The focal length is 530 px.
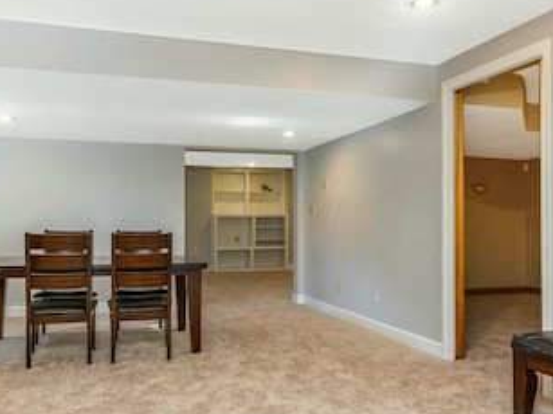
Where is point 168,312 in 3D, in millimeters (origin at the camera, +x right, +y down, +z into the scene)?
(-774, 754, 3777)

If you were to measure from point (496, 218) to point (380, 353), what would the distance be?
440 centimetres

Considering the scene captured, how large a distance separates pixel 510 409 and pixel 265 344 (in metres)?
1.98

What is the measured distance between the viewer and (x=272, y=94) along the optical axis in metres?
3.69

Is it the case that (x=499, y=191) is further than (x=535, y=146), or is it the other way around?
(x=499, y=191)

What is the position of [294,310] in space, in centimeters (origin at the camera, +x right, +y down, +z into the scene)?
(20, 116, 595)

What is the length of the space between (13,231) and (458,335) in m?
4.57

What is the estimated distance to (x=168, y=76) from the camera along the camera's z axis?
10.9 ft

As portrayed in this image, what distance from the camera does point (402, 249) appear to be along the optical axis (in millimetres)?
4455

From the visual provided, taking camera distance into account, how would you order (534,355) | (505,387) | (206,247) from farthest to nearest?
(206,247) → (505,387) → (534,355)

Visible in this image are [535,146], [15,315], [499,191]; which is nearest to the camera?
[15,315]

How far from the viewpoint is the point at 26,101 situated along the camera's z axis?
3909 millimetres

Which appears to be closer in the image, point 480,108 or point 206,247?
point 480,108

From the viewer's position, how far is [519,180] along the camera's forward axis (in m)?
7.78

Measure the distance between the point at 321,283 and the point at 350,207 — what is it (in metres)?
1.12

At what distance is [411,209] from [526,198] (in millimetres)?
4267

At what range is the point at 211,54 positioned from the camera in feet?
11.2

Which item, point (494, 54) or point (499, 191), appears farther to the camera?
point (499, 191)

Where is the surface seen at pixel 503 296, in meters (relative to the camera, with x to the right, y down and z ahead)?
(3.08, 1.21, 7.26)

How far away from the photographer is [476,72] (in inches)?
139

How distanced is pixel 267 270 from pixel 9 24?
7.71m

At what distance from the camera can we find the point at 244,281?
8551 millimetres

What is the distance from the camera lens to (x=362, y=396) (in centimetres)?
300
